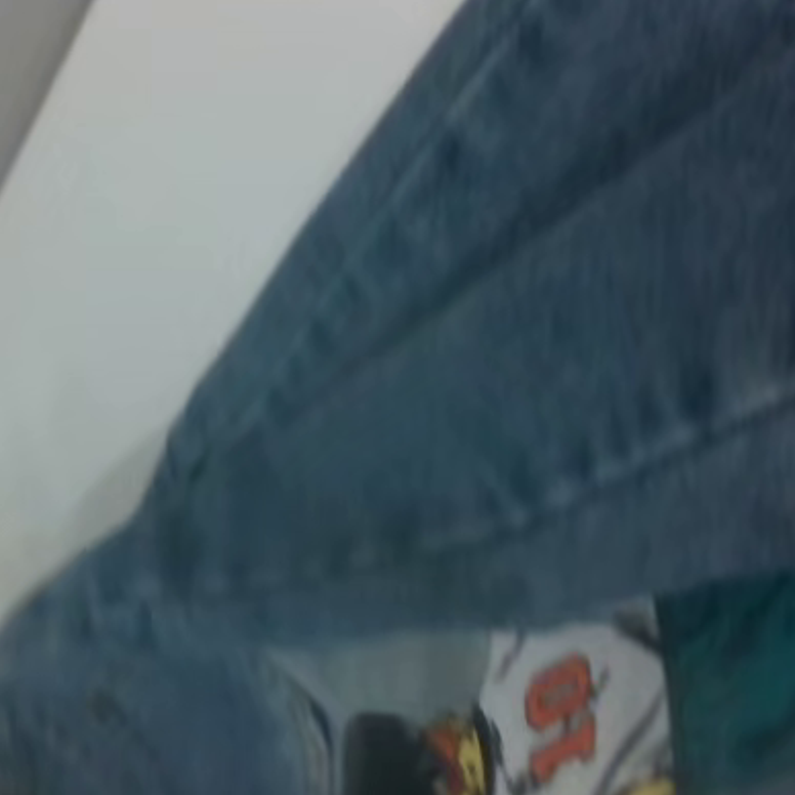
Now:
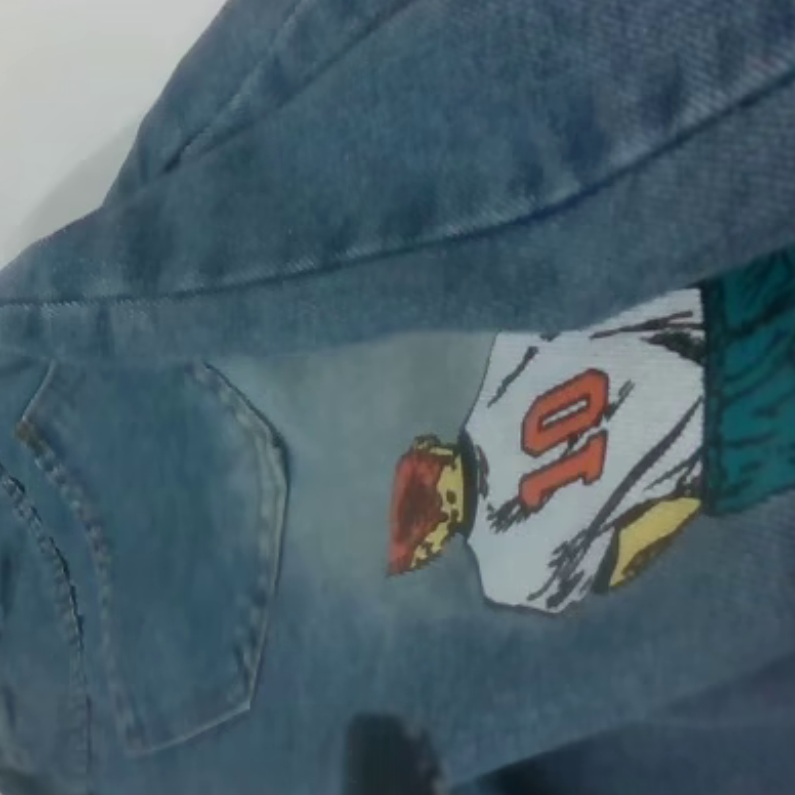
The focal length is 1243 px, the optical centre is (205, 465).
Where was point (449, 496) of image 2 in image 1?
[470, 768]
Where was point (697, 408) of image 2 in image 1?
[663, 698]
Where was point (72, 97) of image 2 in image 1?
[109, 403]
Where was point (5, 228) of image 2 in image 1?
[59, 511]
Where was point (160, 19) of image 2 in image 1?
[177, 344]
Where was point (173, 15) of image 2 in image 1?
[186, 342]
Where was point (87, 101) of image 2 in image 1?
[121, 407]
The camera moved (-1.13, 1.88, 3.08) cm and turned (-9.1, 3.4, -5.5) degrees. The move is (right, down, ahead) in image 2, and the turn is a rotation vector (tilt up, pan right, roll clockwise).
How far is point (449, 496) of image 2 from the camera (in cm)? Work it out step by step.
Match in image 1: (470, 768)
Lens distortion: small
Without the rotation = (470, 768) rotated by (9.1, -3.4, 5.5) degrees = (368, 583)
Parallax in y = 583 - 496 = 87 px
Pixels from centre = 583 - 465 = 118 px
Depth = (focal length × move down - pixels from centre × move ahead) / parallax = (1243 × 1.88 - 118 × 3.08) / 87 = (2336.84 - 363.44) / 87 = 1973.4 / 87 = 22.7 cm
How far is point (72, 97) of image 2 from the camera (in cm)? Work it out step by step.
Match in image 1: (109, 403)
Lens distortion: small
Without the rotation = (109, 403) rotated by (9.1, -3.4, 5.5) degrees = (48, 188)
Parallax in y = 188 - 97 = 91 px
Pixels from centre = 188 - 465 = -277 px
Depth = (focal length × move down - pixels from centre × move ahead) / parallax = (1243 × 1.88 - (-277) × 3.08) / 91 = (2336.84 - (-853.16)) / 91 = 3190 / 91 = 35.1 cm
